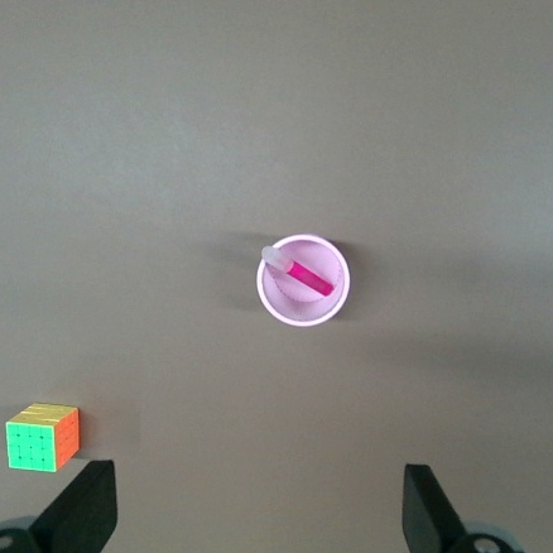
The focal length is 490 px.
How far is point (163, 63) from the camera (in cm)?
53.5
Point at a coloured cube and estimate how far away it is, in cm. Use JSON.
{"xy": [43, 434], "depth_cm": 56.8}
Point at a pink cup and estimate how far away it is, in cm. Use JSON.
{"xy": [293, 308], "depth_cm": 53.3}
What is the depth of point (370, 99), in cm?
52.7
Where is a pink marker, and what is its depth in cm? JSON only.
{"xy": [274, 258], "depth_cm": 46.3}
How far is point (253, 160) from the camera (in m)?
0.55
